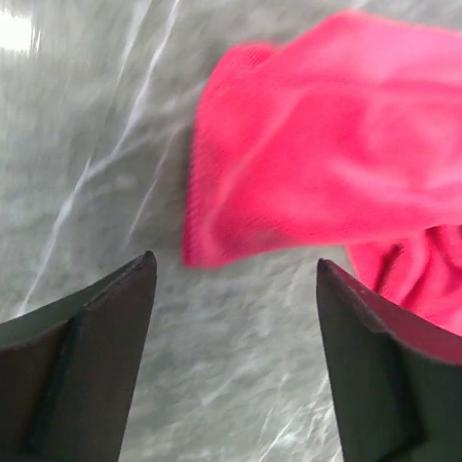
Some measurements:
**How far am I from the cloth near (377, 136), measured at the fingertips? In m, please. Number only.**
0.12

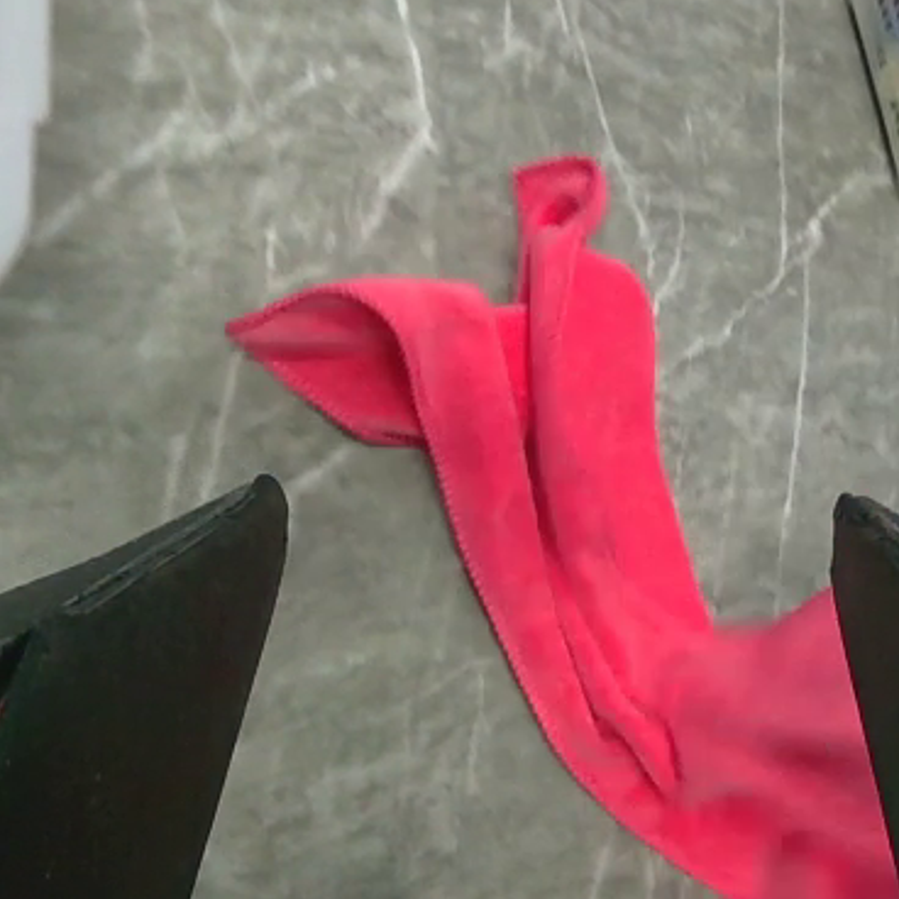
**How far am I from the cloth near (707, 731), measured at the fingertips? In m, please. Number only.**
0.27

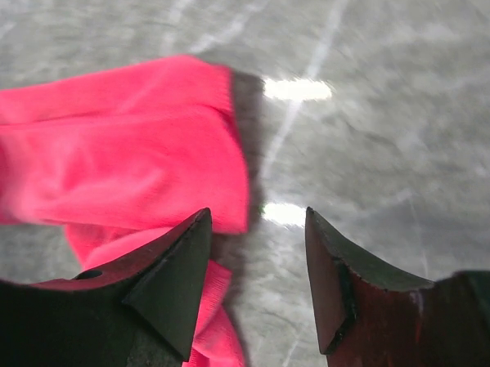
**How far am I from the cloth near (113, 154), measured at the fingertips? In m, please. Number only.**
0.13

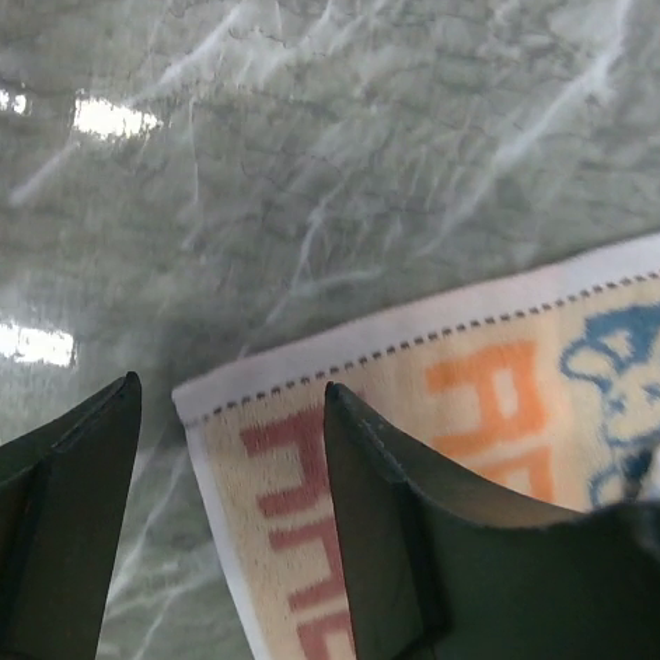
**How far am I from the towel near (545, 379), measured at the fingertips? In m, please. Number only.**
0.11

